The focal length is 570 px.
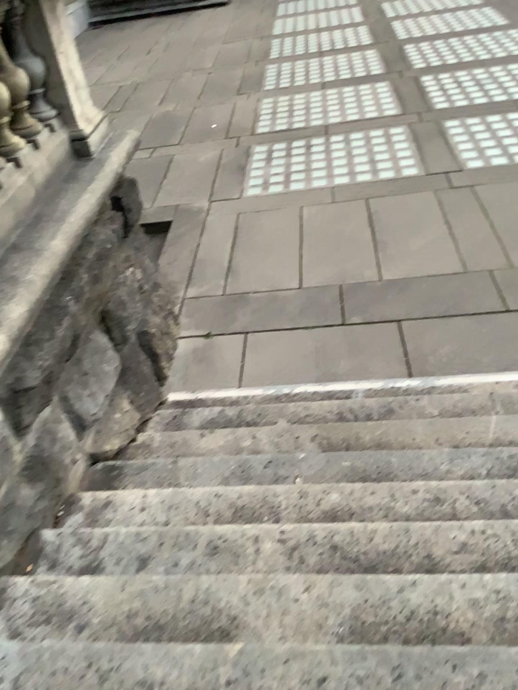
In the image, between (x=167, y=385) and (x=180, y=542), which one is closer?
(x=180, y=542)

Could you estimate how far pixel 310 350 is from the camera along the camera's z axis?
467cm

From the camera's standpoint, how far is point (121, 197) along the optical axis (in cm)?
395

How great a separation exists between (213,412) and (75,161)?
187 cm

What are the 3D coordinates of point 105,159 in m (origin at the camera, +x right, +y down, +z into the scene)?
(-0.98, -1.15, 3.68)

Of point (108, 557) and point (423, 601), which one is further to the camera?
point (108, 557)

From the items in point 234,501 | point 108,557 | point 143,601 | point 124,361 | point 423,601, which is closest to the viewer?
point 423,601

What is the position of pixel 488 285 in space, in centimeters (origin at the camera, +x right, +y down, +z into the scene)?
(199, -45, 494)

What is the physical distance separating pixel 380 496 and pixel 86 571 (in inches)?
53.2

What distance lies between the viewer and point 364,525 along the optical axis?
249 centimetres

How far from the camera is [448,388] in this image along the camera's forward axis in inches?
156

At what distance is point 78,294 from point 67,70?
1.48 meters

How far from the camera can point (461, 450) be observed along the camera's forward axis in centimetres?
305

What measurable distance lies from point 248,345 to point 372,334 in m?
1.04

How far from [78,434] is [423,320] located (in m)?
2.94

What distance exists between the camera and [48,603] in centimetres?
217

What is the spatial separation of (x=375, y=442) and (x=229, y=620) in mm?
1545

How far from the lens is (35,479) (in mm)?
2605

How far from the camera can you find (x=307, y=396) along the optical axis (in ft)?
13.5

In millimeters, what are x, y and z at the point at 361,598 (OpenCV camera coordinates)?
(371, 933, 2041)

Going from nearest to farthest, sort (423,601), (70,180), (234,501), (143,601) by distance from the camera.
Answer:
(423,601) → (143,601) → (234,501) → (70,180)

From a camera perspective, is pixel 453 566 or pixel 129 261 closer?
pixel 453 566

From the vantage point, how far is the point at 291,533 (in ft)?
8.09
